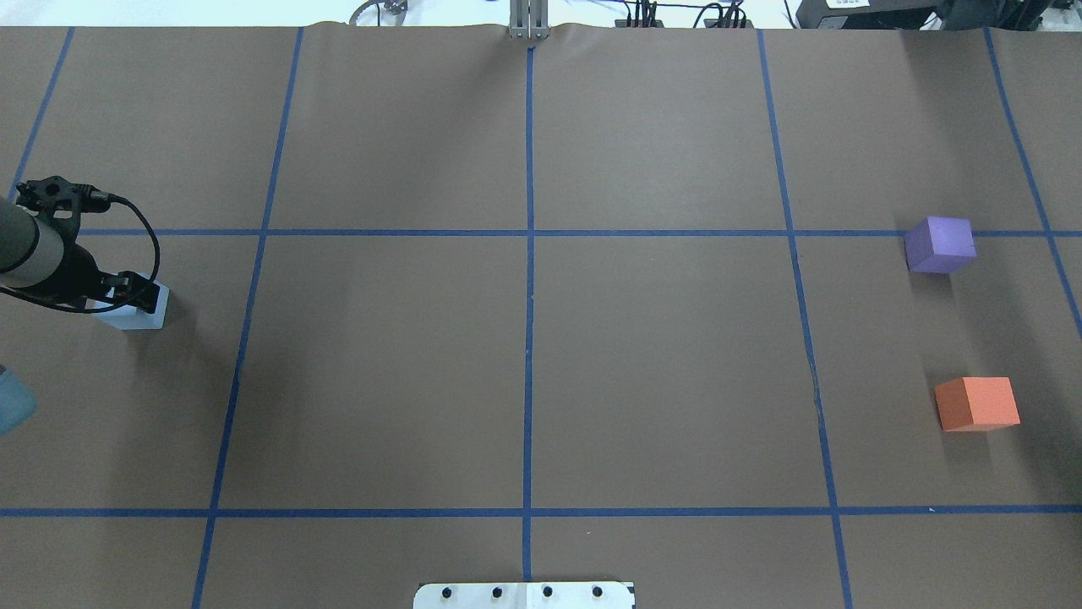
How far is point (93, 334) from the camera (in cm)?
83.0
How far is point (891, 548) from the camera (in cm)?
75.0
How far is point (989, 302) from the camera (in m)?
0.870
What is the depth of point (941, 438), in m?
0.796
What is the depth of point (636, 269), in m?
0.880
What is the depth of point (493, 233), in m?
0.898
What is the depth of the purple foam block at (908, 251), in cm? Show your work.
Actual size ≈ 6.2 cm
Edge pixels: (906, 231), (910, 271)
Size in pixels = √((910 - 906)² + (271 - 231)²) = 40 px
Focal length ≈ 590 px
Distance from the camera = focal length · actual size / size in pixels = 590 · 6.2 / 40 = 91.5 cm
